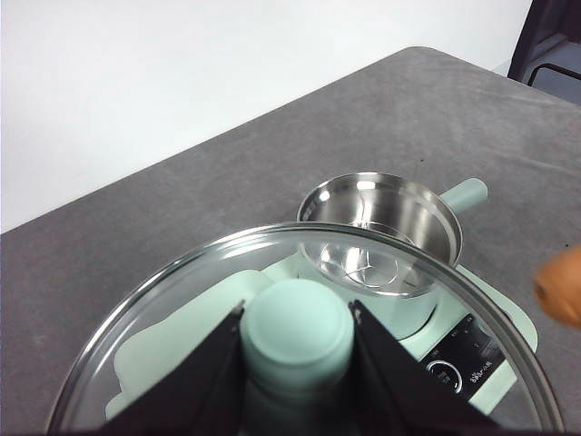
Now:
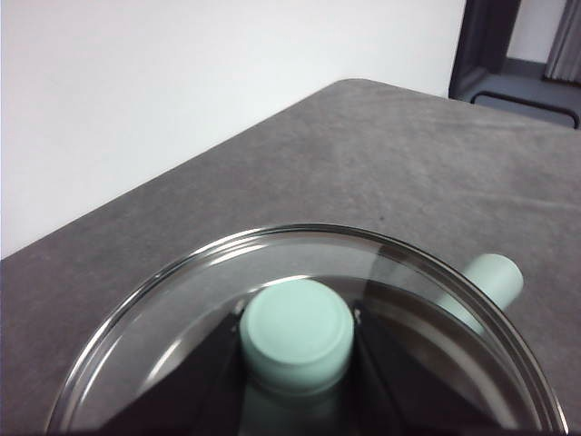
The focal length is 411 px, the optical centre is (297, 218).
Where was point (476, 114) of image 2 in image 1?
[515, 90]
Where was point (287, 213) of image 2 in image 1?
[356, 148]
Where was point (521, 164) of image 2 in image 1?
[537, 134]
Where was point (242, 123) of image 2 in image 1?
[329, 77]
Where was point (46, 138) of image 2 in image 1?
[210, 79]
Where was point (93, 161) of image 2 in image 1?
[232, 97]
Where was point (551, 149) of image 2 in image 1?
[565, 125]
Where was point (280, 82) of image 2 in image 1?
[361, 47]
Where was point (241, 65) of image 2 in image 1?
[335, 34]
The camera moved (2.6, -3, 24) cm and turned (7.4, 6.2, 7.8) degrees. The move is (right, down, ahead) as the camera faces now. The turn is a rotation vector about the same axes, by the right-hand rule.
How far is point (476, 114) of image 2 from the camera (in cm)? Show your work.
In image 1: (515, 90)
Lens distortion: small
Without the rotation = (515, 90) rotated by (-7.4, -6.2, -7.8) degrees = (441, 128)
Parallax in x = 441 - 476 = -35 px
Pixels from centre = 441 - 297 = 144 px
Depth = (focal length · move right - pixels from centre · move ahead) / parallax = (411 · 2.6 - 144 · 24) / (-35) = (1068.6 - 3456) / (-35) = -2387.4 / (-35) = 68.2 cm
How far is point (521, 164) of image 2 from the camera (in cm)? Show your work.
In image 1: (537, 134)
Lens distortion: small
Without the rotation = (537, 134) rotated by (-7.4, -6.2, -7.8) degrees = (468, 165)
Parallax in x = 468 - 521 = -53 px
Pixels from centre = 468 - 297 = 171 px
Depth = (focal length · move right - pixels from centre · move ahead) / parallax = (411 · 2.6 - 171 · 24) / (-53) = (1068.6 - 4104) / (-53) = -3035.4 / (-53) = 57.3 cm
